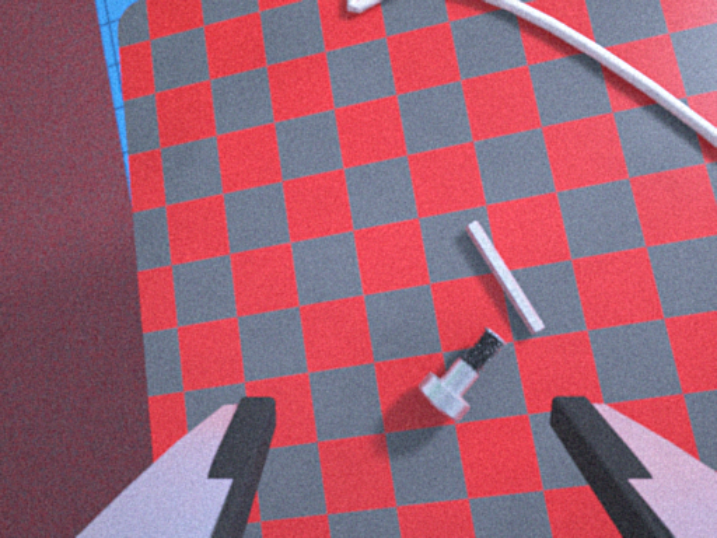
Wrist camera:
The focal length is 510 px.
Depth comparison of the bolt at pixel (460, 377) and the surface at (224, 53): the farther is the surface at (224, 53).
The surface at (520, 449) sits 7 inches from the camera.
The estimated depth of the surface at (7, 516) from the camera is 35 inches.
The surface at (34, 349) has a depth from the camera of 36 inches.
